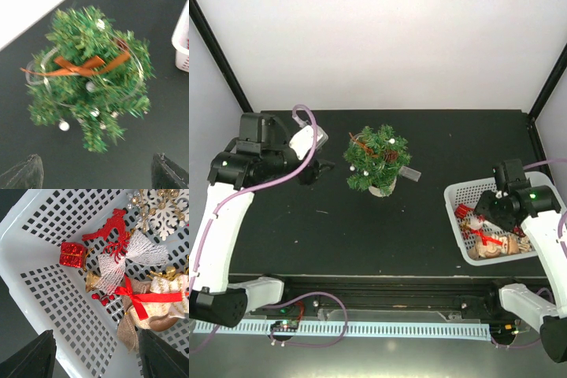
The move that takes the tool tip to the orange ribbon bow at (81, 68), in its own frame, is 23 mm to the left, 6 mm up and 158 mm forward.
